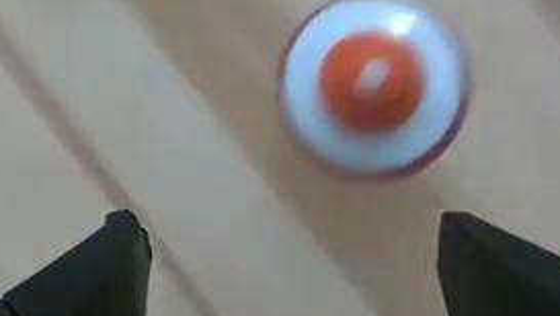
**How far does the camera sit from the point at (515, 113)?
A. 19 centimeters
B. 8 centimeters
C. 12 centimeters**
A

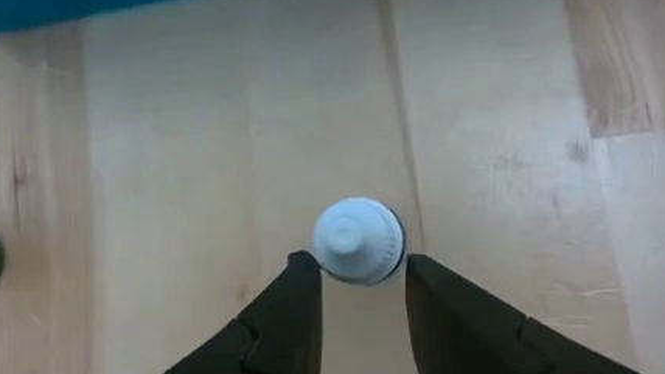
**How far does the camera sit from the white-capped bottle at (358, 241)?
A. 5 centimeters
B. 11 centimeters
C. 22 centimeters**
B

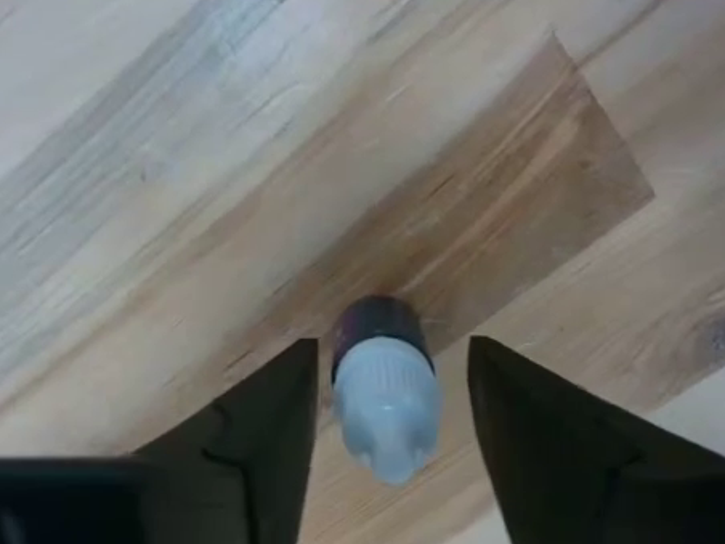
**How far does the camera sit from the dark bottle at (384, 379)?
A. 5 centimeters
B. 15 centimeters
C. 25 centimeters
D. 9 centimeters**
D

